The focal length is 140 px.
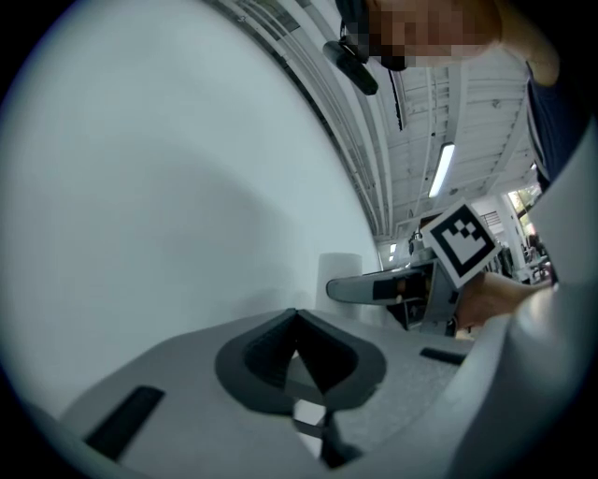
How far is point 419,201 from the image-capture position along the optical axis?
2.267 m

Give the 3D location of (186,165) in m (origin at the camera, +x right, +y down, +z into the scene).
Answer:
(-0.120, -0.079, 0.117)

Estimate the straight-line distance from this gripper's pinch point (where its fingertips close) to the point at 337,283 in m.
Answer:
0.066

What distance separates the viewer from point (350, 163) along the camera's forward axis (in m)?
1.398

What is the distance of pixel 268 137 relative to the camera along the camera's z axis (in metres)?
0.264

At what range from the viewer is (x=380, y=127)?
103.5 centimetres

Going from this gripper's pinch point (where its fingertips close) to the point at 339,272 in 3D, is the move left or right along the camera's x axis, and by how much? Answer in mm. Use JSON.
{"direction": "right", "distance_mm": 44}

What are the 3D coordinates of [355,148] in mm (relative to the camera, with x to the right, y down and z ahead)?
(635, -1020, 1361)

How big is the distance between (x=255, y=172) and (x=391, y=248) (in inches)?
186.61

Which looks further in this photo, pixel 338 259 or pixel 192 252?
pixel 338 259

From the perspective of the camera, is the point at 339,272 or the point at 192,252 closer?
the point at 192,252

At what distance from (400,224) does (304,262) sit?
359.4 centimetres

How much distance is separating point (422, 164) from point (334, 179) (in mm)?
2091

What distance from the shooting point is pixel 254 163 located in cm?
21.1

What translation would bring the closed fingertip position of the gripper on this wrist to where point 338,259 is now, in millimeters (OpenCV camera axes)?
(43, -27, 66)

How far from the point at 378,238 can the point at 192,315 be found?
13.764 feet

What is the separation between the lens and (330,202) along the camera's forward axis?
0.541m

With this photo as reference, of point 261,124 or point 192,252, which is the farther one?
point 261,124

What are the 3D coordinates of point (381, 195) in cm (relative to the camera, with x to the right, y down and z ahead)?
(129.0, -68.7, 196.3)

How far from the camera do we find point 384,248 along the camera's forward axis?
3920mm

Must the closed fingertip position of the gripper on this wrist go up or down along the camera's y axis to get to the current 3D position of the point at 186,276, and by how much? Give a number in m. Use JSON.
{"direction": "up", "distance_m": 0.020}

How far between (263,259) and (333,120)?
1.518 metres

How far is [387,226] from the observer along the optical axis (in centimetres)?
309.9

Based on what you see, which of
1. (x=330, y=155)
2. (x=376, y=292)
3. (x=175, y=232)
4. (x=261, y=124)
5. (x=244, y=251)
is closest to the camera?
(x=175, y=232)

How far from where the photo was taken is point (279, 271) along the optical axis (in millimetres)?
209

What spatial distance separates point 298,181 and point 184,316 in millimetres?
337

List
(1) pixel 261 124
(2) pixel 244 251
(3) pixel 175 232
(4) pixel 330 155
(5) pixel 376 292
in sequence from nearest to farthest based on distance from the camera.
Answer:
(3) pixel 175 232
(5) pixel 376 292
(2) pixel 244 251
(1) pixel 261 124
(4) pixel 330 155
